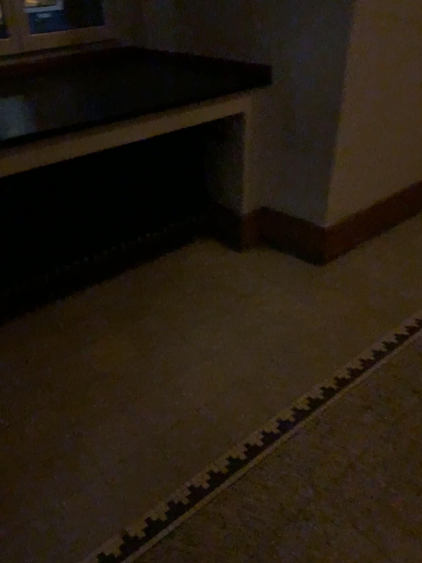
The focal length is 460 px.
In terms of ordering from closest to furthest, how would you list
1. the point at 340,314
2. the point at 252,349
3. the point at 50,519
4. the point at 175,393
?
1. the point at 50,519
2. the point at 175,393
3. the point at 252,349
4. the point at 340,314

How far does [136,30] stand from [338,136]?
1381 millimetres

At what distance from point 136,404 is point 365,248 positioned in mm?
1594

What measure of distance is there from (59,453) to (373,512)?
105cm

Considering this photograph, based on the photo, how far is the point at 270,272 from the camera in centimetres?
248

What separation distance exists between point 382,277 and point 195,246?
1.04 meters

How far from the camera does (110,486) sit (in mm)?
1508

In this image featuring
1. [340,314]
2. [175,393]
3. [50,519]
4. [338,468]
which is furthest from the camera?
[340,314]

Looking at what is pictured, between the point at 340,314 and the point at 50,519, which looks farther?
the point at 340,314

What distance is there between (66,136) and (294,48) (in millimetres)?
1124

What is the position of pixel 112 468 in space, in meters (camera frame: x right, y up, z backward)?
(-0.33, -0.65, -1.56)

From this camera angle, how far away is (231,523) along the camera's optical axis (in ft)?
4.58

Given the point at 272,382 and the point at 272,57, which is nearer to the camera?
the point at 272,382

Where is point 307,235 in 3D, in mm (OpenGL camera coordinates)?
(528, 217, -2510)

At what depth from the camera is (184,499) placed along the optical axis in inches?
57.5

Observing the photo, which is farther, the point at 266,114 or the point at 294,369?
the point at 266,114

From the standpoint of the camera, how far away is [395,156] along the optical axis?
8.30 feet

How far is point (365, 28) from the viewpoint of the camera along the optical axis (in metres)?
1.98

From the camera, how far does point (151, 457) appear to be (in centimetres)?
159

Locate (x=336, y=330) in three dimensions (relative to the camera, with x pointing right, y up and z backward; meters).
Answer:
(0.57, -0.25, -2.10)

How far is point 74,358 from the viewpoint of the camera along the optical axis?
1985 millimetres

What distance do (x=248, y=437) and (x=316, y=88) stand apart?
1560 mm

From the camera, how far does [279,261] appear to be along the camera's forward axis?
2572mm
